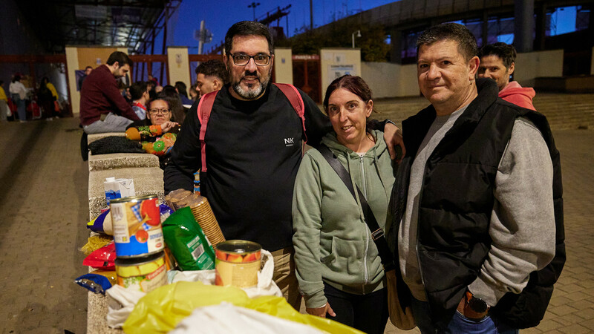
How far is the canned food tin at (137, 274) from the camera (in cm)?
146.9
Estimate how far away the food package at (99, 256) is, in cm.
198.2
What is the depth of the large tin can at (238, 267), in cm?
147.5
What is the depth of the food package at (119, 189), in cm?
289.5
